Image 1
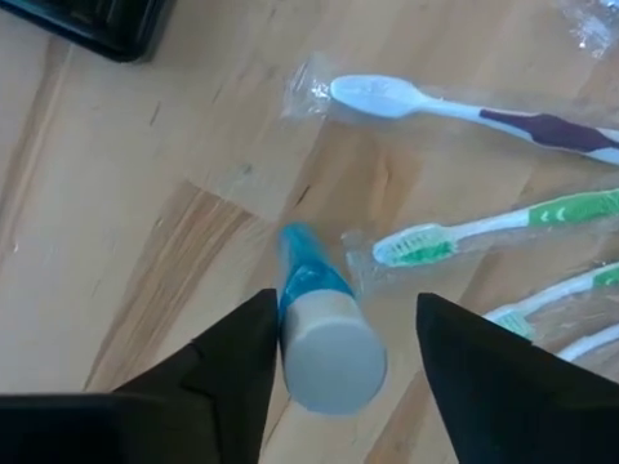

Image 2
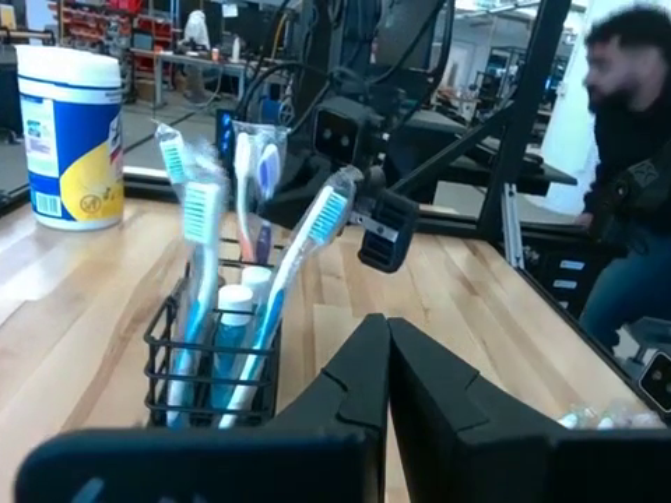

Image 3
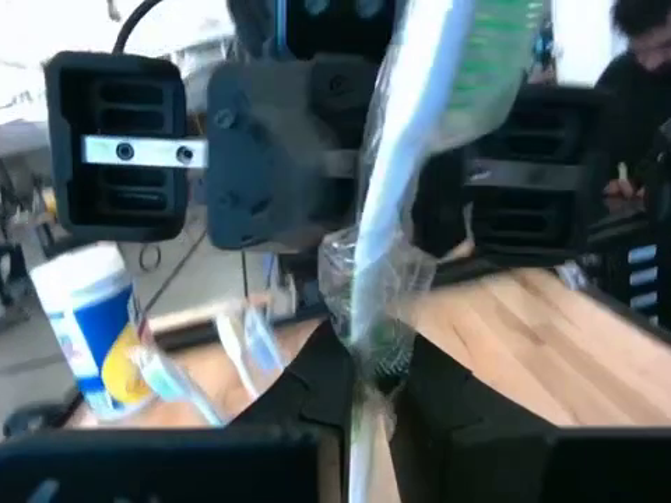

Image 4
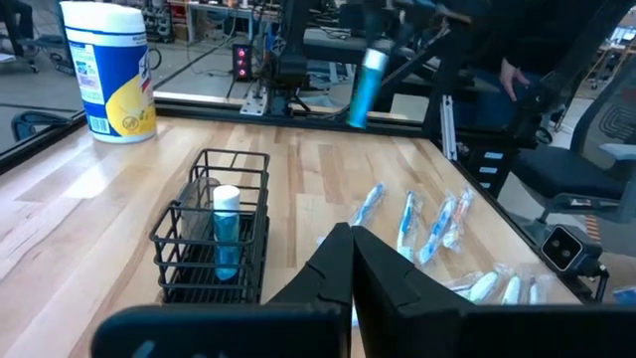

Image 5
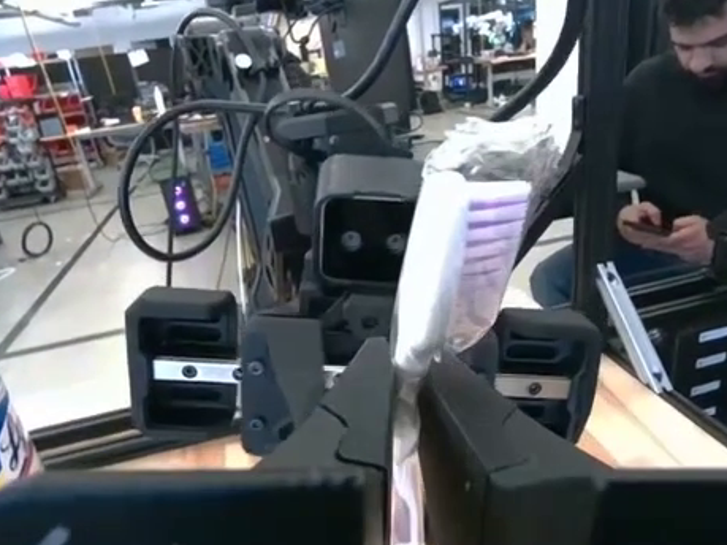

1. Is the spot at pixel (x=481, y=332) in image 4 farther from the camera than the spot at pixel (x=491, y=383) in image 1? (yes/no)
No.
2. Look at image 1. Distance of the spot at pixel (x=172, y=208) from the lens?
19.6 centimetres.
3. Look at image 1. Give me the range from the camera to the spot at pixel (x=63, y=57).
17.6 centimetres.
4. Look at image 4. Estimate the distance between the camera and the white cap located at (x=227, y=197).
28.9 centimetres.
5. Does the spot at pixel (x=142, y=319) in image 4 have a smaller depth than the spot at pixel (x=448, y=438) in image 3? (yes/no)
Yes.
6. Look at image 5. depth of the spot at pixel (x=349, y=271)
20.3 centimetres.
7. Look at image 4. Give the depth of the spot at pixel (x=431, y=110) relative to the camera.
80.1 centimetres.
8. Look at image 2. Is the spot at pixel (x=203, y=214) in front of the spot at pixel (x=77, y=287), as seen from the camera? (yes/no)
Yes.
